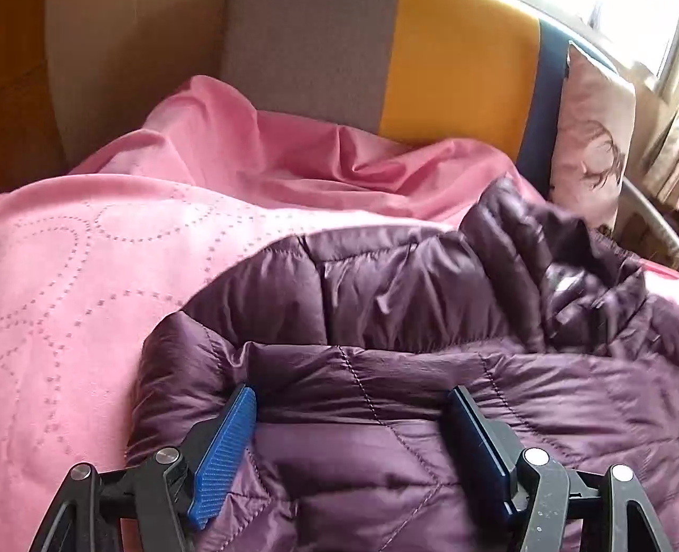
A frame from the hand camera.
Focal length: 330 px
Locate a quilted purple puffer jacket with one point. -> (457,302)
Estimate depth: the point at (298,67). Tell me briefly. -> 575 millimeters or so.
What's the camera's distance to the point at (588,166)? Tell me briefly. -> Looks like 612 millimeters.
